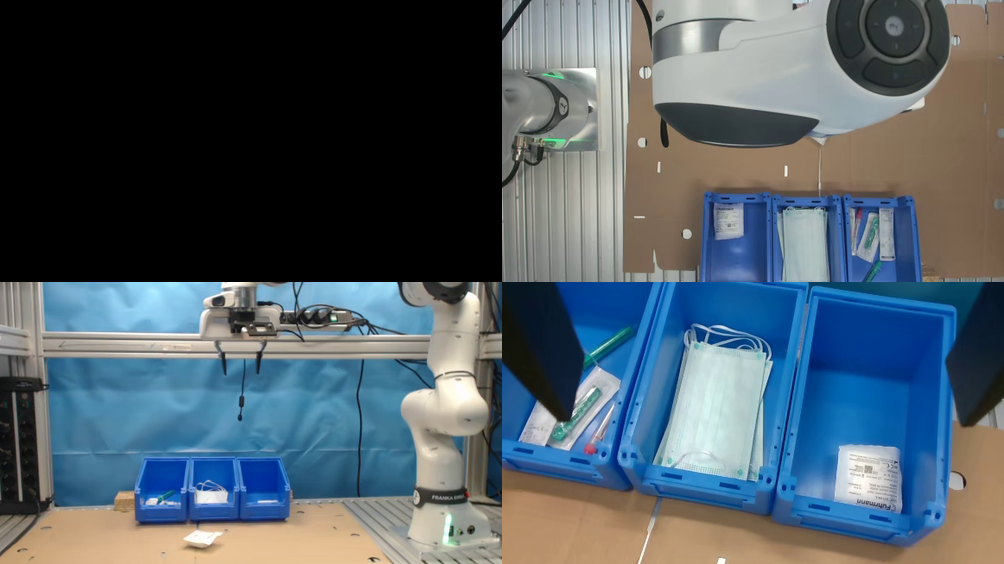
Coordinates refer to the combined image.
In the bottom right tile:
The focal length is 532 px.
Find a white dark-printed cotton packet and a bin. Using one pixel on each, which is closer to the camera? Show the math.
White dark-printed cotton packet: at (866, 474), depth ≈ 57.4 cm
Bin: at (869, 412), depth ≈ 63.9 cm
Depths: 57.4 < 63.9
Answer: white dark-printed cotton packet
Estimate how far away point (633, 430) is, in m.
0.502
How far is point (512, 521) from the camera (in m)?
0.570
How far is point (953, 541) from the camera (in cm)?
57.4
